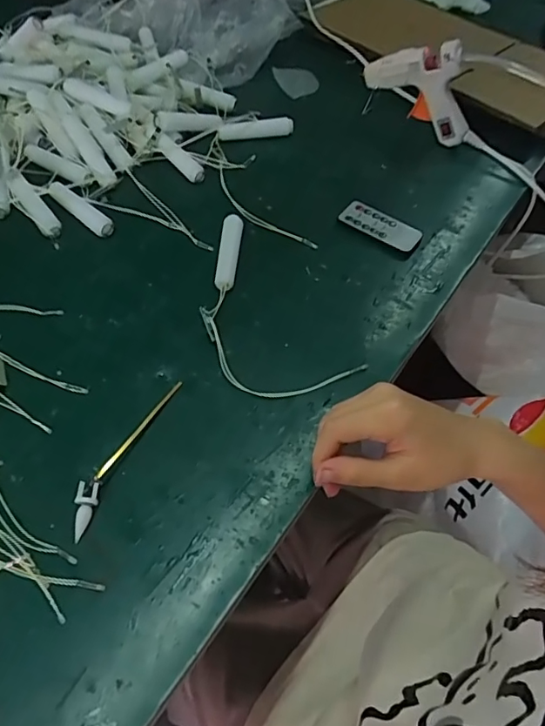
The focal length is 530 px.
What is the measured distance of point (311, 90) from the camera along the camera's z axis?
755mm

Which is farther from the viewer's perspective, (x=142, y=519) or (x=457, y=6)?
(x=457, y=6)

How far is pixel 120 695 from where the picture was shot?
0.30 meters

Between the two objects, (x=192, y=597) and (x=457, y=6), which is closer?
(x=192, y=597)

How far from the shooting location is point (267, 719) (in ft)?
1.71

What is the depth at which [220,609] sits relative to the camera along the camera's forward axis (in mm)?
336

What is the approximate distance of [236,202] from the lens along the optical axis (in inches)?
22.39

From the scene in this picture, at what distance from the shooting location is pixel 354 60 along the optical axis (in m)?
0.77

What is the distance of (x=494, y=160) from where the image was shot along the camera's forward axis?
0.66 metres

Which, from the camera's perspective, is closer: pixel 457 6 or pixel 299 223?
pixel 299 223

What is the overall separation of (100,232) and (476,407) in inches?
22.86

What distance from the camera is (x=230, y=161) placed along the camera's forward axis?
0.61m

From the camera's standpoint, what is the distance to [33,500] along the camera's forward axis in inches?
14.36

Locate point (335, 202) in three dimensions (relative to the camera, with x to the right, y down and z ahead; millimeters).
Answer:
(70, -177, 582)

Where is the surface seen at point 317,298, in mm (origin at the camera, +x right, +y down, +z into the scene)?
(42, -61, 498)

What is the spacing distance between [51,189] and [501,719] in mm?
571

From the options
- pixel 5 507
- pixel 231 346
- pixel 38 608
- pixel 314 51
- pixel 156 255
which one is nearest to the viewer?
pixel 38 608

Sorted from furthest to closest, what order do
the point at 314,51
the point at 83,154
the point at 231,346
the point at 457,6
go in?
1. the point at 457,6
2. the point at 314,51
3. the point at 83,154
4. the point at 231,346

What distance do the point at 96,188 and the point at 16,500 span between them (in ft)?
1.13

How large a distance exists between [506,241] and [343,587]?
1.583ft

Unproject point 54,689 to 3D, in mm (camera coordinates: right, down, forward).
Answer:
(-126, 189, 305)

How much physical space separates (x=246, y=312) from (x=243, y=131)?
0.29 m

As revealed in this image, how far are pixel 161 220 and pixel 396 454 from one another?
0.35 m
